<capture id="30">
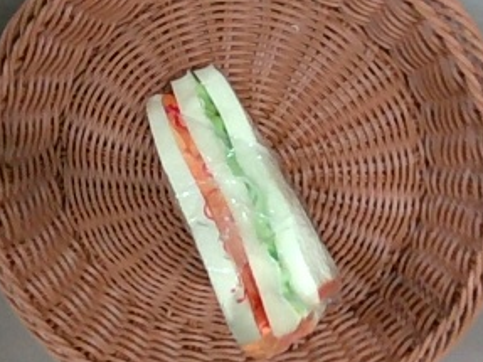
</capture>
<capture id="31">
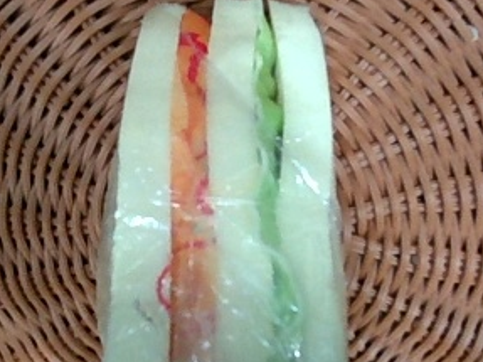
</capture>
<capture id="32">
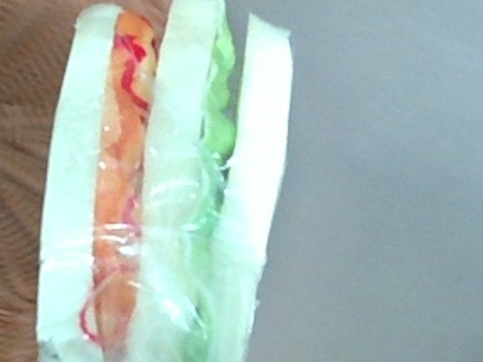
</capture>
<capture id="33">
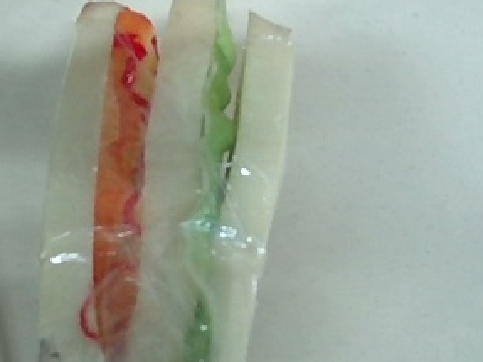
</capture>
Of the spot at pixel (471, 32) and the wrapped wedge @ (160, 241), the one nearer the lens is the wrapped wedge @ (160, 241).
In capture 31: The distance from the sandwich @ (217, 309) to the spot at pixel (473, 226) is 10.4 centimeters.
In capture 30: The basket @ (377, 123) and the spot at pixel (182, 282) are 15.3 centimeters apart.
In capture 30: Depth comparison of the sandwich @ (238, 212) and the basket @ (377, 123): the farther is the basket.
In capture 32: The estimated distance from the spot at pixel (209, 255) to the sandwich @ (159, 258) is 0.9 centimeters.
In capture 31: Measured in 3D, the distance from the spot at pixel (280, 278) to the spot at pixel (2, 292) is 11.9 centimeters.
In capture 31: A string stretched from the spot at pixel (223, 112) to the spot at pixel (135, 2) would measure 6.2 centimeters.
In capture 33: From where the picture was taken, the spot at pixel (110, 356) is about 11.5 centimeters away.
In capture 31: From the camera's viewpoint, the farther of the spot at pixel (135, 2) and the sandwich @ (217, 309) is the spot at pixel (135, 2).
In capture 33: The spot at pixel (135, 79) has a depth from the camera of 13.6 centimeters.
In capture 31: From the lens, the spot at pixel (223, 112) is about 15.1 centimeters away.
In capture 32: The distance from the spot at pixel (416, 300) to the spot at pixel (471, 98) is 12.1 centimeters.
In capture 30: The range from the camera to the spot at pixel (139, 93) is 37.2 centimeters.
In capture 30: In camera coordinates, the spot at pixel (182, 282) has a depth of 40.8 centimeters.
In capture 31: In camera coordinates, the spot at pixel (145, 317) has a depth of 12.8 centimeters.
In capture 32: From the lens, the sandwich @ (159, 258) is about 10.9 centimeters away.
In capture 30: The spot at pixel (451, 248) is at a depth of 36.6 centimeters.
